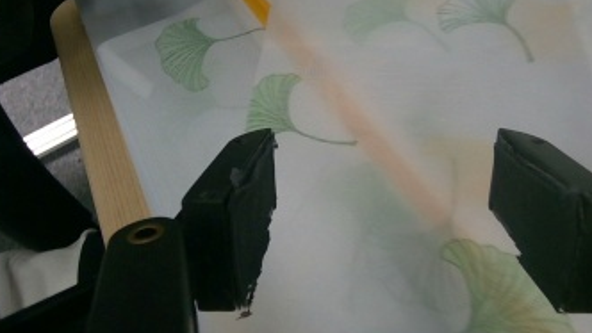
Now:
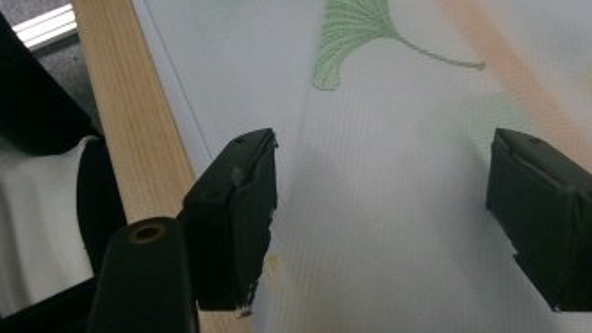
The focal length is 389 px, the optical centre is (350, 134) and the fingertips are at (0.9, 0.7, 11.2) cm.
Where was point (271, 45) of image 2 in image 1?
[212, 146]
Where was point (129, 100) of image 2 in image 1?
[118, 195]
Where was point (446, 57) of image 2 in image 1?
[329, 140]
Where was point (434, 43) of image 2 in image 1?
[321, 130]
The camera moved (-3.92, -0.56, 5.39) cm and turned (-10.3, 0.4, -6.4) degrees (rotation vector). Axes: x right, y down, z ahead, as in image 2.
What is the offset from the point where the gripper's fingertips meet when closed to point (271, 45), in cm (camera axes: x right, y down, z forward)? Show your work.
Same point in image 1: (212, 146)
Lens distortion: small
Corrected for the turn = (212, 146) rotated by (10.3, -0.4, 6.4) degrees = (210, 60)
Disparity in x = 210 - 271 = -61 px
Pixels from centre = 210 - 350 = -140 px
Depth = (focal length * move right - pixels from centre * move ahead) / disparity = (389 * (-3.92) - (-140) * 5.39) / (-61) = (-1524.88 - (-754.6)) / (-61) = -770.28 / (-61) = 12.6 cm
Right of the camera = (x - centre x) * depth / focal length = (271 - 350) * 12.6 / 389 = -2.6 cm
Down from the camera = (y - centre y) * depth / focal length = (45 - 134) * 12.6 / 389 = -2.9 cm
From the fingertips = (right, down, depth) - fingertips = (-2.6, -2.9, 12.6) - (0.9, 0.7, 11.2) = (-3.5, -3.6, 1.4) cm
Would closing now pinch that exact spot? no
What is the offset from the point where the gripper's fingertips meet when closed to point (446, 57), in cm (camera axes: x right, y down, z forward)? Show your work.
Same point in image 1: (329, 140)
Lens distortion: small
Corrected for the turn = (329, 140) rotated by (10.3, -0.4, 6.4) degrees = (329, 67)
Disparity in x = 329 - 446 = -117 px
Pixels from centre = 329 - 350 = -21 px
Depth = (focal length * move right - pixels from centre * move ahead) / disparity = (389 * (-3.92) - (-21) * 5.39) / (-117) = (-1524.88 - (-113.19)) / (-117) = -1411.69 / (-117) = 12.1 cm
Right of the camera = (x - centre x) * depth / focal length = (446 - 350) * 12.1 / 389 = 3.0 cm
Down from the camera = (y - centre y) * depth / focal length = (57 - 134) * 12.1 / 389 = -2.4 cm
From the fingertips = (right, down, depth) - fingertips = (3.0, -2.4, 12.1) - (0.9, 0.7, 11.2) = (2.1, -3.1, 0.9) cm
Would closing now pinch that exact spot? no
